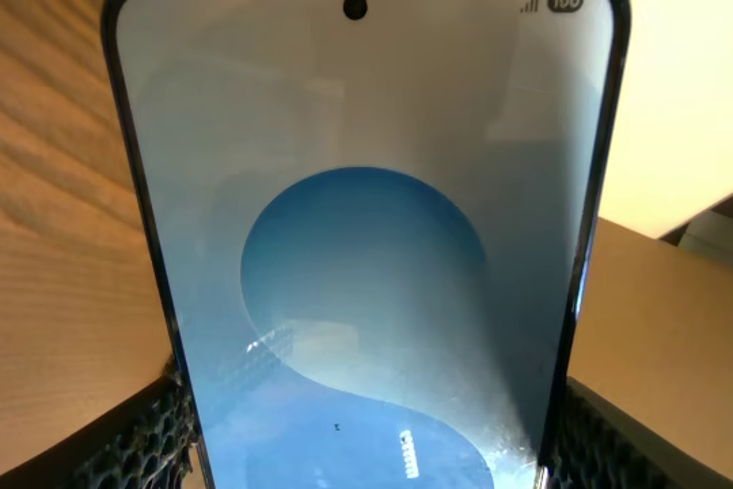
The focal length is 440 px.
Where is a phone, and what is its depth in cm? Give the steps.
Location: (367, 137)
Edges: (149, 244), (589, 244)
Size in pixels = 589 - 149 = 440 px
Physical size ≈ 7.7 cm
Depth = focal length * physical size / size in pixels = 440 * 7.7 / 440 = 7.7 cm
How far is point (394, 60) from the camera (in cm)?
6.6
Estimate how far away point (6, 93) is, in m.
0.154
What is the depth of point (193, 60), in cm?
6.8
